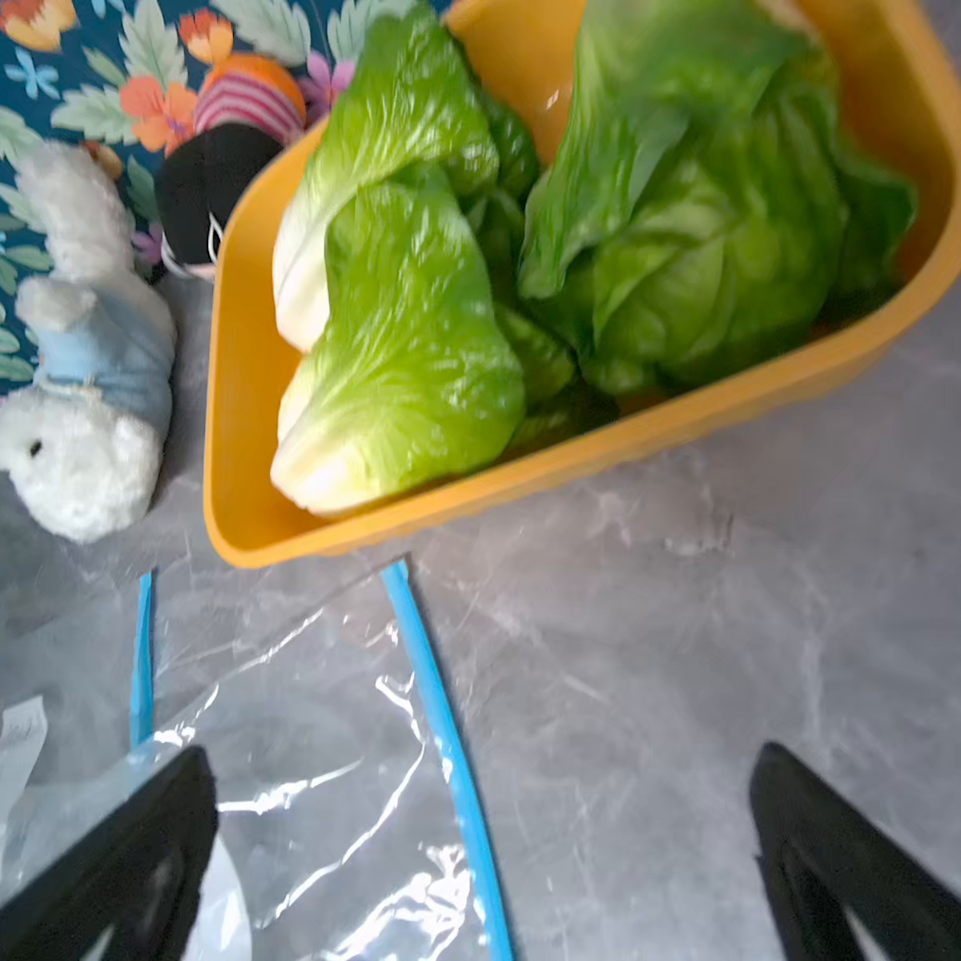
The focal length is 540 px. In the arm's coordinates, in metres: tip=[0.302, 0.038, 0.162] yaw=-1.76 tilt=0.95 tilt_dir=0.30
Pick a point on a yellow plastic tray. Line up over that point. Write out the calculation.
Yellow plastic tray: at (525, 42)
Going straight down, the gripper lands at: (684, 717)
Gap right in the picture ~ -0.024 m
Gap up in the picture ~ 0.294 m
Picture right, in the arm's axes = (cos(yaw), sin(yaw)) = (cos(-1.76), sin(-1.76)) = (-0.188, -0.982)
Picture up, in the arm's axes = (-sin(yaw), cos(yaw)) = (0.982, -0.188)
Move = gap right * picture right + gap up * picture up = -0.024 * (-0.188, -0.982) + 0.294 * (0.982, -0.188) = (0.293, -0.032) m
Target = tip + move = (0.302, 0.038) + (0.293, -0.032) = (0.595, 0.006) m
Distance to move = sqrt(0.293**2 + (-0.032)**2) = 0.295 m
Lined up before moving (within 0.02 m)? 0.295 >= 0.02, so no
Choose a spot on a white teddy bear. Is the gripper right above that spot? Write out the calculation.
White teddy bear: at (71, 435)
Going straight down, the gripper lands at: (684, 717)
Gap right in the picture ~ -0.401 m
Gap up in the picture ~ 0.172 m
Picture right, in the arm's axes = (cos(yaw), sin(yaw)) = (cos(-1.76), sin(-1.76)) = (-0.188, -0.982)
Picture up, in the arm's axes = (-sin(yaw), cos(yaw)) = (0.982, -0.188)
Move = gap right * picture right + gap up * picture up = -0.401 * (-0.188, -0.982) + 0.172 * (0.982, -0.188) = (0.244, 0.361) m
Target = tip + move = (0.302, 0.038) + (0.244, 0.361) = (0.546, 0.399) m
Distance to move = sqrt(0.244**2 + 0.361**2) = 0.436 m
Lined up (within 0.02 m)? 0.436 >= 0.02, so no
